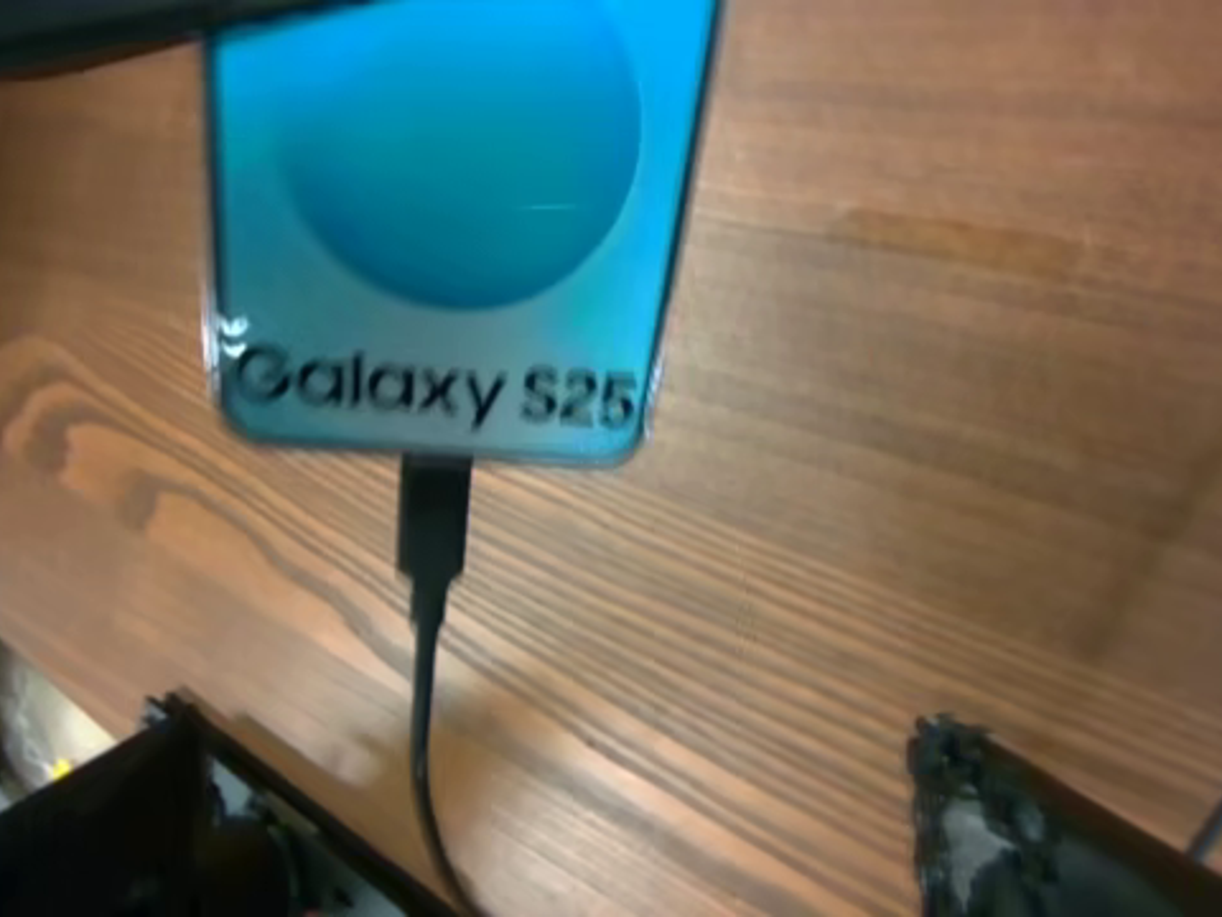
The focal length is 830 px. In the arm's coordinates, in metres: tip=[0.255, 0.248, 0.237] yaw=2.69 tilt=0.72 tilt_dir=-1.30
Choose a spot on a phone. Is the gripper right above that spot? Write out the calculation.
Phone: at (456, 136)
Going straight down, the gripper lands at: (900, 603)
Offset right in the picture: about -0.020 m
Offset up in the picture: about 0.082 m
Picture right, in the arm's axes = (cos(yaw), sin(yaw)) = (cos(2.69), sin(2.69)) = (-0.900, 0.436)
Picture up, in the arm's axes = (-sin(yaw), cos(yaw)) = (-0.436, -0.900)
Move = offset right * picture right + offset up * picture up = -0.020 * (-0.900, 0.436) + 0.082 * (-0.436, -0.900) = (-0.018, -0.083) m
Target = tip + move = (0.255, 0.248) + (-0.018, -0.083) = (0.237, 0.165) m
Distance to move = sqrt((-0.018)^2 + (-0.083)^2) = 0.085 m
Lined up (within 0.02 m)? 0.085 >= 0.02, so no
